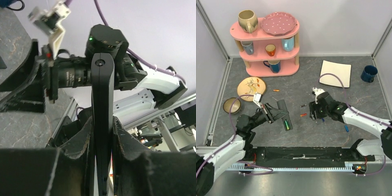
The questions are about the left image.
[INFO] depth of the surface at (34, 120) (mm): 463
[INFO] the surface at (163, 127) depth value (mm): 1079
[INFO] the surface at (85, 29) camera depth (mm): 744
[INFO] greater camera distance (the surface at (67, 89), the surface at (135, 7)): surface at (67, 89)
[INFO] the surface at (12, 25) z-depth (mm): 620
